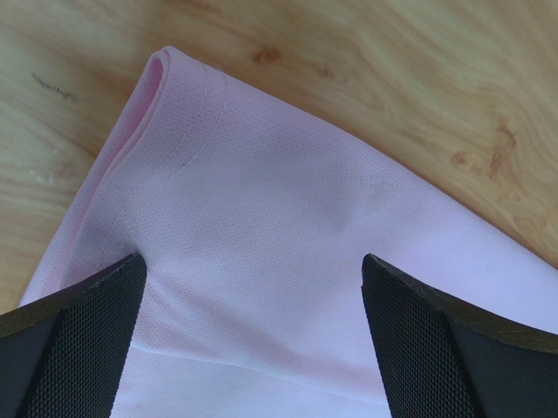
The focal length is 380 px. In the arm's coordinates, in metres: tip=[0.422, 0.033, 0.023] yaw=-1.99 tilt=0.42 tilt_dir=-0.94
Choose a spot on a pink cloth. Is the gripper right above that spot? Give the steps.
Pink cloth: pixel (252, 199)
Spot straight below the gripper: (249, 254)
Error right in the picture ≈ 0.001 m
Error up in the picture ≈ 0.025 m
Picture right, in the arm's axes = (cos(yaw), sin(yaw)) = (cos(-1.99), sin(-1.99)) = (-0.407, -0.913)
Picture up, in the arm's axes = (-sin(yaw), cos(yaw)) = (0.913, -0.407)
Move = error right · picture right + error up · picture up = 0.001 · (-0.407, -0.913) + 0.025 · (0.913, -0.407) = (0.022, -0.011) m
Goal = tip + move = (0.422, 0.033) + (0.022, -0.011) = (0.444, 0.022) m
Distance to move = √(0.022² + (-0.011)²) = 0.025 m
Lined up (within 0.02 m)? 0.025 ≥ 0.02, so no
